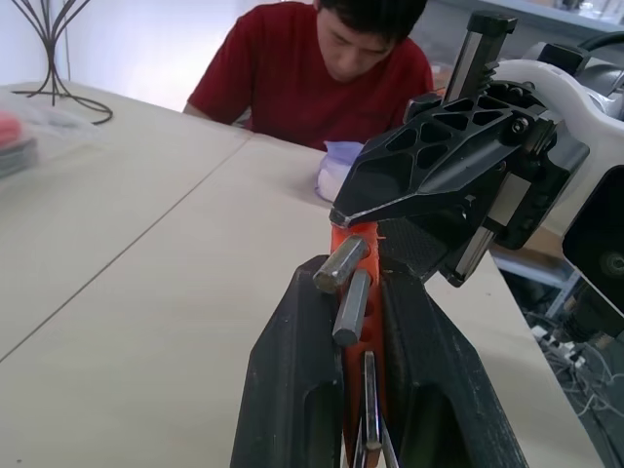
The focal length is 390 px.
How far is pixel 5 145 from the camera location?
1.209 feet

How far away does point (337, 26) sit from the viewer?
62.8 cm

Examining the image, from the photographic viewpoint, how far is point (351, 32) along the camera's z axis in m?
0.62

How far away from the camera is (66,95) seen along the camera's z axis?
25.58 inches

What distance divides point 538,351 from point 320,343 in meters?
0.37

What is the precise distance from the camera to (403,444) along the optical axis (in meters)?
0.06

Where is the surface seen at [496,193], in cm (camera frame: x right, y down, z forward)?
(6.0, -1.4, 12.5)

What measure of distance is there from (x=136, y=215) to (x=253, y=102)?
0.50 meters

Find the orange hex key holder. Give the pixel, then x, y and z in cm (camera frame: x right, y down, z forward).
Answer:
[358, 293], at (0.8, 1.0, 7.0)

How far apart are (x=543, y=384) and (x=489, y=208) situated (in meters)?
0.27

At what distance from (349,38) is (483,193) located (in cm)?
59.8

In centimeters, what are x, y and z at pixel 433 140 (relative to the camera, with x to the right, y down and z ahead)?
(3.2, -2.6, 10.2)

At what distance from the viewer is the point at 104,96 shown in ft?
2.36

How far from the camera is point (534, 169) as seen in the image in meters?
0.11

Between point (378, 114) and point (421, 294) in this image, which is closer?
point (421, 294)

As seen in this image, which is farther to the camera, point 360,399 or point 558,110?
point 558,110

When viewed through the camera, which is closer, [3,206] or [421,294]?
[421,294]

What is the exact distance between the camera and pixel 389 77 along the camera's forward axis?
76.2 cm
